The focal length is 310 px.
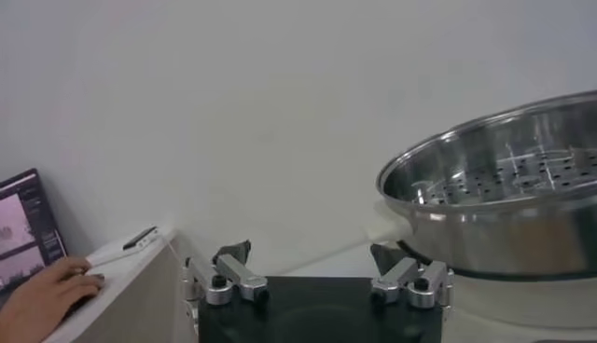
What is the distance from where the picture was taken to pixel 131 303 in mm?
671

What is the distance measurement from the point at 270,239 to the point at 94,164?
44.6 cm

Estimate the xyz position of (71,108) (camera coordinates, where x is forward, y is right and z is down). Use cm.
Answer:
(68.4, -51.5, -14.5)

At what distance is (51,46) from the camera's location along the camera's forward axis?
654 millimetres

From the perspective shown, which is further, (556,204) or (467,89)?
(467,89)

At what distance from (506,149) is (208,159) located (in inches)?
22.26

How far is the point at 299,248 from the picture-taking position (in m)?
0.725

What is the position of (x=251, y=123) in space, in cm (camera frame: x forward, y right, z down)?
(66.5, -10.5, -10.7)

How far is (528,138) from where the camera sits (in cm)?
42.8

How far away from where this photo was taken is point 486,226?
254 millimetres

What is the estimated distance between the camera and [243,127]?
2.190 feet

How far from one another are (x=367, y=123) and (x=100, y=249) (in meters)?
0.691

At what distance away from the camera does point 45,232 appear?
0.708m

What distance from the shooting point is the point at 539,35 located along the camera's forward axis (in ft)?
1.880

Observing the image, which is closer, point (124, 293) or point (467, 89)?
point (124, 293)

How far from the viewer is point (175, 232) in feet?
2.396

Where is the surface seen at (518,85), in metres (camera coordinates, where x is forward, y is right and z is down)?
(0.601, 0.432, -0.173)

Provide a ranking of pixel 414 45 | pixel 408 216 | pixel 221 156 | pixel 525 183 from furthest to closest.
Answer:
1. pixel 221 156
2. pixel 414 45
3. pixel 525 183
4. pixel 408 216

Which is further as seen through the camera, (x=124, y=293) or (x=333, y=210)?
(x=333, y=210)

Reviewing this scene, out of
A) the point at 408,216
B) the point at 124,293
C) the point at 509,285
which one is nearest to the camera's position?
the point at 509,285

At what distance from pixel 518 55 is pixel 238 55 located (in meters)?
0.551

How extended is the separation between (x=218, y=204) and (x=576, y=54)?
2.583 feet

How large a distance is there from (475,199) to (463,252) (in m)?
0.167
